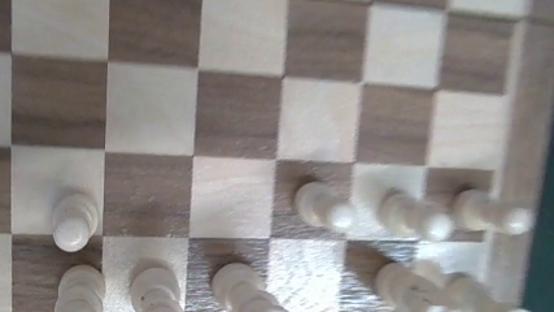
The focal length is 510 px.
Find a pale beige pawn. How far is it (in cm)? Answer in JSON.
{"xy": [478, 211], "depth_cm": 19.1}
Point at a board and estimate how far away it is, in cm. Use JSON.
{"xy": [180, 51], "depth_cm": 17.3}
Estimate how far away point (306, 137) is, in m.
0.186
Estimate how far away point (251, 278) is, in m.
0.181
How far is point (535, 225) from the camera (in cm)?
24.0
